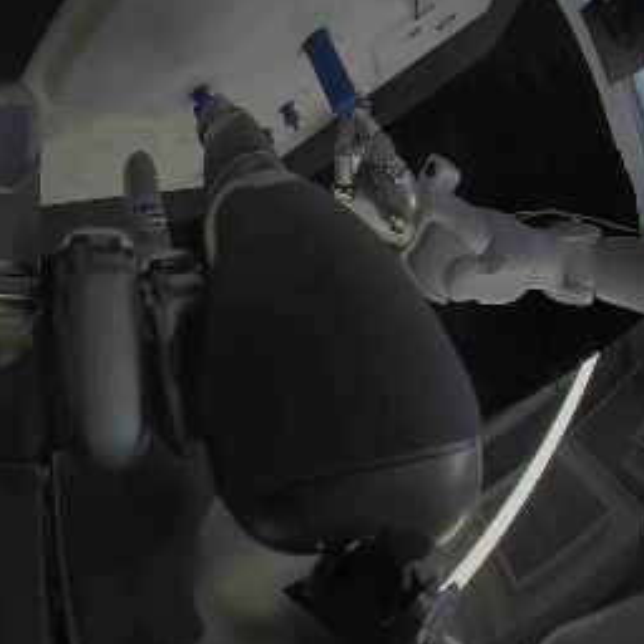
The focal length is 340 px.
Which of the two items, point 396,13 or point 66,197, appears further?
point 396,13

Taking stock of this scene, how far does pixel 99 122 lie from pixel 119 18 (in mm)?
79

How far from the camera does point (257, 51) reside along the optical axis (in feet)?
0.459

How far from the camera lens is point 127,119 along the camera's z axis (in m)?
0.147

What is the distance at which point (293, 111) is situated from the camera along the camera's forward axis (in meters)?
0.272

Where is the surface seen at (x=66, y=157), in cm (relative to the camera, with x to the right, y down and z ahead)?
(-13.9, -6.8, 13.9)

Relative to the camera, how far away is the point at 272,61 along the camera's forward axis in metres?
0.157

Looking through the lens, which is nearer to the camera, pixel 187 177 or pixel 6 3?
pixel 6 3

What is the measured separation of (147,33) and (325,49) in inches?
4.05

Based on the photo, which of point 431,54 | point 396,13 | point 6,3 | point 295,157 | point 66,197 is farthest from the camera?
point 295,157

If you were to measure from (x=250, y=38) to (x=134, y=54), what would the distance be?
5.8 cm

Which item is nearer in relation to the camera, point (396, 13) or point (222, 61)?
point (222, 61)

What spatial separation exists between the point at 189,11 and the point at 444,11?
10.06 inches

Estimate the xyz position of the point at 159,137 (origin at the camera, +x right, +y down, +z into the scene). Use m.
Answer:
(-0.105, -0.096, 0.189)

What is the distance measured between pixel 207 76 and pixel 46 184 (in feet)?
0.385

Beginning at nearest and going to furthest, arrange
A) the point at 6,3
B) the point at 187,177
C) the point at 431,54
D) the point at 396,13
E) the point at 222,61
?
the point at 6,3 < the point at 222,61 < the point at 396,13 < the point at 187,177 < the point at 431,54

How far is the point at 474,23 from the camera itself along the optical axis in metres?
0.360

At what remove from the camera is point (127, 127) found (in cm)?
15.3

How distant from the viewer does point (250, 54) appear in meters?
0.139

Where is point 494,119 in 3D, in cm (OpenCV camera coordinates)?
(72.6, -58.5, 119.7)

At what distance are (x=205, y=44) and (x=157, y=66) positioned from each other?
22 millimetres

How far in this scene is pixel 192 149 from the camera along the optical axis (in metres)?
0.241

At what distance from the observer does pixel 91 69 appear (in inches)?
3.23
